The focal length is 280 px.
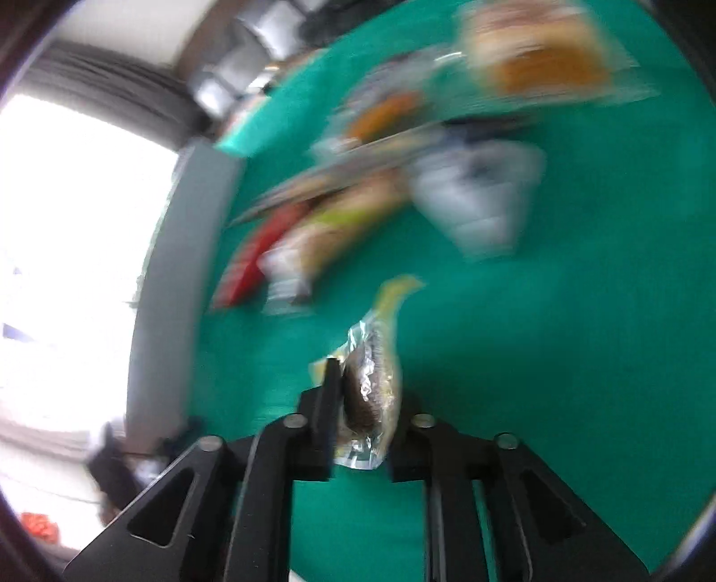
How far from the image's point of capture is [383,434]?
0.267 ft

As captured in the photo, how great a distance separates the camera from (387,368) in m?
0.094

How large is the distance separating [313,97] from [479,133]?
33.1 centimetres

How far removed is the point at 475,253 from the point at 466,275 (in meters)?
0.014

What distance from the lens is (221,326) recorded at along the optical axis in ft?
1.073

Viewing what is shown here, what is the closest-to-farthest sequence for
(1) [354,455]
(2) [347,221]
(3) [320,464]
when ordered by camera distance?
(3) [320,464], (1) [354,455], (2) [347,221]

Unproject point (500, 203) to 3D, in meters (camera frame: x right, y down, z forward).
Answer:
(0.076, -0.049, 0.123)

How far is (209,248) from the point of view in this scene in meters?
0.385

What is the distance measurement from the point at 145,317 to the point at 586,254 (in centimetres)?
45.2

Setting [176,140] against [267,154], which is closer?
[267,154]

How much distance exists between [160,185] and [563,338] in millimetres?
2034

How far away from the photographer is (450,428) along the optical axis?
0.076m

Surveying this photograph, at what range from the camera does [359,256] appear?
0.655 feet

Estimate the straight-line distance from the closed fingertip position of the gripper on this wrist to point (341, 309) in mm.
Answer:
76

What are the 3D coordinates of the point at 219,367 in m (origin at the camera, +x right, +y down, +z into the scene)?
(-0.168, 0.086, 0.309)

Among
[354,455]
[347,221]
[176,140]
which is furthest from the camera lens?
[176,140]

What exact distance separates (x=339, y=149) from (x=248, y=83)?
4.702 ft

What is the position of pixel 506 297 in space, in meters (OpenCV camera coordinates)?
(0.077, 0.000, 0.126)

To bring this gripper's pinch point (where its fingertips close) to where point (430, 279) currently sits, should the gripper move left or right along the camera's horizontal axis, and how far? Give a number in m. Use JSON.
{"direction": "right", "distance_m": 0.043}

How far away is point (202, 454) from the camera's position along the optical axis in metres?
0.061

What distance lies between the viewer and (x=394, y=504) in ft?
0.433

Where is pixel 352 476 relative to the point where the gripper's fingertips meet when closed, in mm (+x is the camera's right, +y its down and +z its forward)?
(-2, 81, 27)

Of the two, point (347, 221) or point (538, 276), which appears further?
point (347, 221)

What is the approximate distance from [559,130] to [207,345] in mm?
447

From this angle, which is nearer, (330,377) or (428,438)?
(428,438)

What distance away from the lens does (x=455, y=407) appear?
0.423 feet

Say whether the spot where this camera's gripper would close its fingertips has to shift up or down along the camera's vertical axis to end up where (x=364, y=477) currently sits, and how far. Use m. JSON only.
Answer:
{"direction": "down", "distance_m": 0.078}
